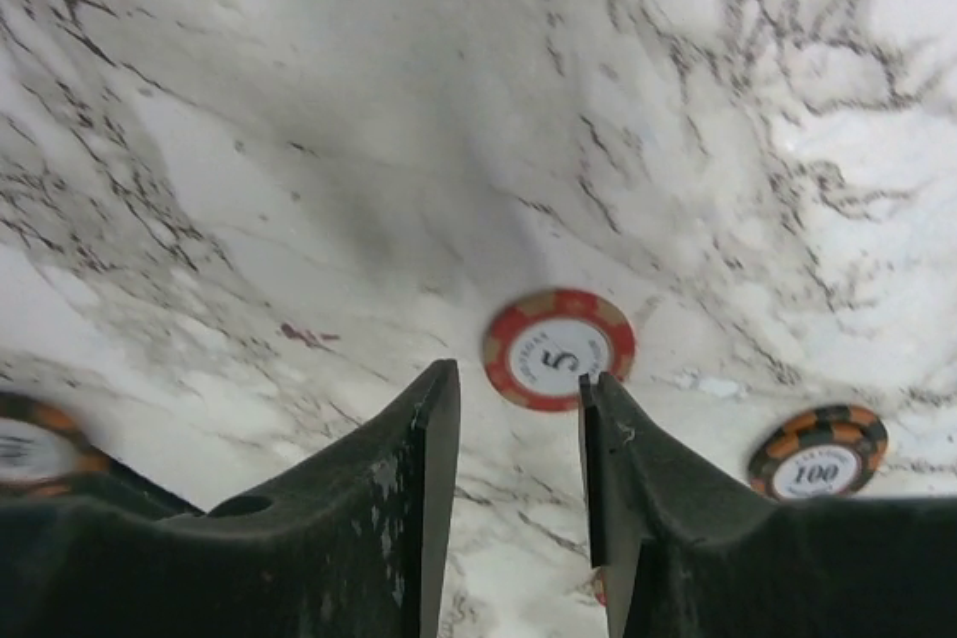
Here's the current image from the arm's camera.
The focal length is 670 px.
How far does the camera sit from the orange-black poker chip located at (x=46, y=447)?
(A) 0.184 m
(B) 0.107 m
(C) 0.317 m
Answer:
(A) 0.184 m
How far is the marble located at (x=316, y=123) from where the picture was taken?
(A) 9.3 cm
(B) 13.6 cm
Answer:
(B) 13.6 cm
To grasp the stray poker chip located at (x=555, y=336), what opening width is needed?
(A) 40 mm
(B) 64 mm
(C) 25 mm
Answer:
(A) 40 mm
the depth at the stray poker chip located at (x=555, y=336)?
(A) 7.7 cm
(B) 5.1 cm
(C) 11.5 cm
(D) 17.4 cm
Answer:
(D) 17.4 cm
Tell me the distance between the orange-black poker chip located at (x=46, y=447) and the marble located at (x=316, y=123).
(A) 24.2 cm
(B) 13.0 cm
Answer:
(B) 13.0 cm
